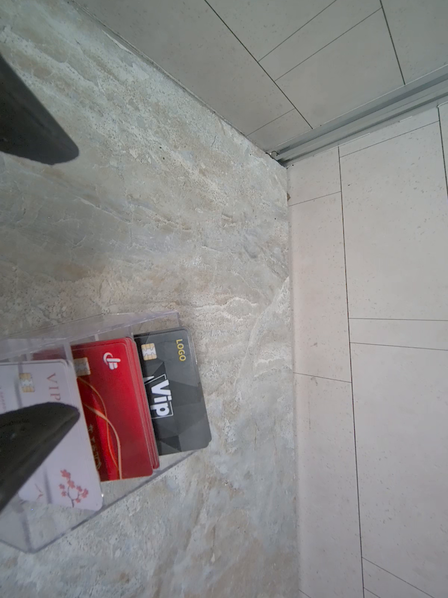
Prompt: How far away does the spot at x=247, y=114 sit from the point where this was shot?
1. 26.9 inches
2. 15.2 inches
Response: 2. 15.2 inches

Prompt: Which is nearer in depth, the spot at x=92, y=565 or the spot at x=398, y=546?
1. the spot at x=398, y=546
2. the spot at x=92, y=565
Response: 2. the spot at x=92, y=565

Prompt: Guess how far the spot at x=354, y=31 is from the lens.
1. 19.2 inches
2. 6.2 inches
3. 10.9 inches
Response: 3. 10.9 inches

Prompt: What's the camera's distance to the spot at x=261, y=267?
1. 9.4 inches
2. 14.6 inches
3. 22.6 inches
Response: 2. 14.6 inches

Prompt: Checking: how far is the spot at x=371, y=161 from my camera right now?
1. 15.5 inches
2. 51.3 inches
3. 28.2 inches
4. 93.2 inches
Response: 1. 15.5 inches

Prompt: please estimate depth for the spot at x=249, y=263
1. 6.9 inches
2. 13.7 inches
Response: 2. 13.7 inches

